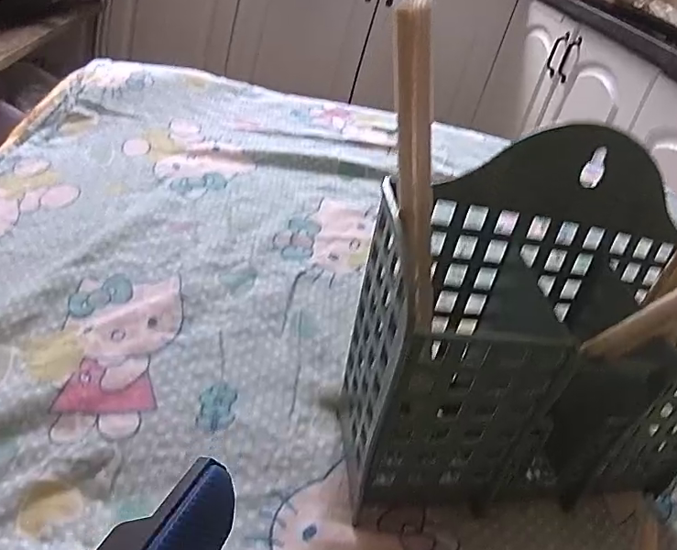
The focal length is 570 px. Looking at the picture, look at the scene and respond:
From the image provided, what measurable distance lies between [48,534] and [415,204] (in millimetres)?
192

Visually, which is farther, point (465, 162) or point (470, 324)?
point (465, 162)

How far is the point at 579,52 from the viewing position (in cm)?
117.1

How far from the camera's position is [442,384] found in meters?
0.182

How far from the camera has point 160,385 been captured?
263mm

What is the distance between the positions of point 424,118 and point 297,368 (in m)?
0.160

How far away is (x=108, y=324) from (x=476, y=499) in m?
0.206

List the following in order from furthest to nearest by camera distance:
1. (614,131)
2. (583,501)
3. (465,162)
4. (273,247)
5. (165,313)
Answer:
(465,162), (273,247), (165,313), (583,501), (614,131)

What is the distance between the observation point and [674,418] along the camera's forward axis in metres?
0.216

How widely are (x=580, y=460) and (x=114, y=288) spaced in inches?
10.39

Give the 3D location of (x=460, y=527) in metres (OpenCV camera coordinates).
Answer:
(0.051, 0.111, 0.228)

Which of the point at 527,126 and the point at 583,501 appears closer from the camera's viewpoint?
the point at 583,501

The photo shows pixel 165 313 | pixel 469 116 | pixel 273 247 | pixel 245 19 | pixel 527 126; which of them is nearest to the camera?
pixel 165 313

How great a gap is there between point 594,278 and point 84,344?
0.256m

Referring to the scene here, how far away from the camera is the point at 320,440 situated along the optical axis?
0.258 m

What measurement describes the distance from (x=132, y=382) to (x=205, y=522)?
0.588 feet

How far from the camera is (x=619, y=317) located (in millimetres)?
224

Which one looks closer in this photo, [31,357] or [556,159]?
[556,159]

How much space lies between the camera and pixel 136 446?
0.233 m

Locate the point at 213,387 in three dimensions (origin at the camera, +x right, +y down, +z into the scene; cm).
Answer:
(-6.2, 5.3, 26.9)

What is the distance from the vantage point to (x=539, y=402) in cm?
19.4

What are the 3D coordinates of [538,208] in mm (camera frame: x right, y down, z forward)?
(84, -29, 228)

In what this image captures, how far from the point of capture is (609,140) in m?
0.212
